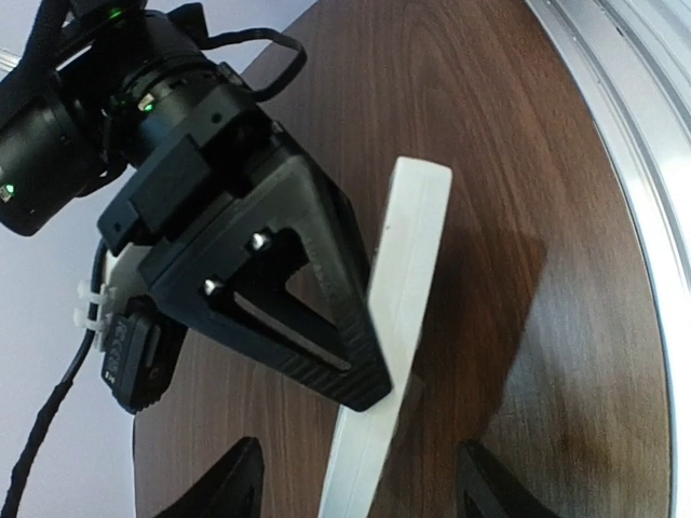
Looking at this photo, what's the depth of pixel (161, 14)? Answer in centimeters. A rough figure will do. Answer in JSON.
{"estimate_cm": 13}

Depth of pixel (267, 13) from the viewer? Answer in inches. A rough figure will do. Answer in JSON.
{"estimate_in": 19}

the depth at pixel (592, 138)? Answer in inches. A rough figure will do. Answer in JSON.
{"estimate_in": 6}

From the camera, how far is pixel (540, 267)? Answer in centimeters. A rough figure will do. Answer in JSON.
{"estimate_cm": 15}

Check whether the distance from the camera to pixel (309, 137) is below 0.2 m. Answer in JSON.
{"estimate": false}

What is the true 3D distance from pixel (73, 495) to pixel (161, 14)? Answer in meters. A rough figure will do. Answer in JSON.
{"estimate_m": 0.72}

